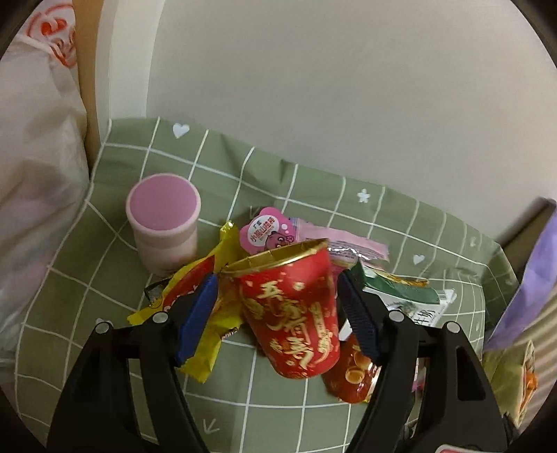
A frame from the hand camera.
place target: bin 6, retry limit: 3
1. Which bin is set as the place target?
The place target is bin 6.
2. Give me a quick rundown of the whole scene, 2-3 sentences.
Two dark gripper fingers reach over a pile of small colorful items on a green checked cloth. The pile includes a red container, a pink cylinder, a yellow wrapper and a green and white package. A whitish plastic bag is at the left edge and the wall behind is pale.
3. How much is the distance from the yellow wrapper at pixel (209,335) to the pink lid at pixel (163,203)?
Estimated: 8.6 cm.
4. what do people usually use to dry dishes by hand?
A dish towel
5. What's the z-distance of the point at (356,365) from the camera?
About 13.6 cm from the camera.
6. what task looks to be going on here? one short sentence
A gripper seems to be reaching in to pick an item from a small pile.
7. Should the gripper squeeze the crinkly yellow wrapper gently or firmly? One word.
Gently
8. how far away is the pink cup at pixel (164,223) from the point at (356,365)
That's roughly 17.5 cm.
9. Check which of the point at (263,247) and the pink lid at pixel (163,203) is farther from the camera.
That's the point at (263,247).
